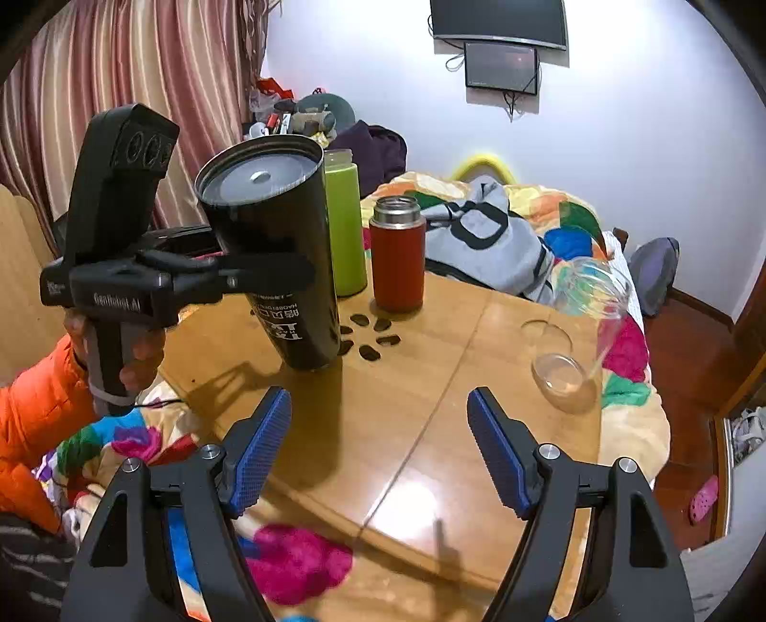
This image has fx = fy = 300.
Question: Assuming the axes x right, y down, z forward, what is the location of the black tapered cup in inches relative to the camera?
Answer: -1.9, -1.3, 5.3

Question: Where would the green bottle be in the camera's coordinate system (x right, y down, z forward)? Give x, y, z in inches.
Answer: -1.4, -4.4, 12.8

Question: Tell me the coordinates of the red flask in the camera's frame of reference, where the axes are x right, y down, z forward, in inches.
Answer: 0.9, -2.7, 11.8

